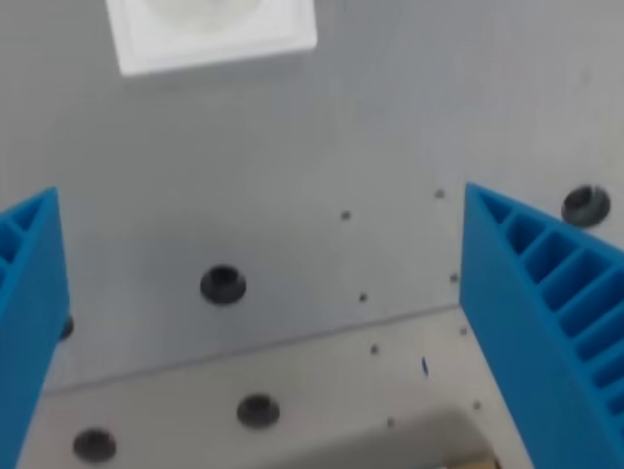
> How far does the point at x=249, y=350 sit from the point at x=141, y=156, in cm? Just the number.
9.3
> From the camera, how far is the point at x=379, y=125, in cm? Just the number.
36.4
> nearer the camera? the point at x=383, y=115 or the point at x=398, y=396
point at x=383, y=115
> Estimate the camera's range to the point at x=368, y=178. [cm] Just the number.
37.4
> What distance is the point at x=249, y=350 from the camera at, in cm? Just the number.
40.4
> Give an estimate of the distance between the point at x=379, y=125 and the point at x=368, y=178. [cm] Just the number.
2.1
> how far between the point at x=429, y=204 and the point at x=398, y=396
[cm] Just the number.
8.7
